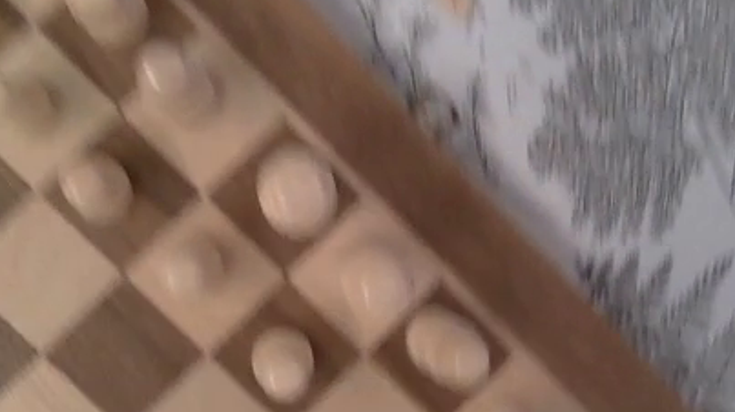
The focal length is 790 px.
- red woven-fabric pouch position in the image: not visible
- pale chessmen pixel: [447, 347]
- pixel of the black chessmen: not found
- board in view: 1
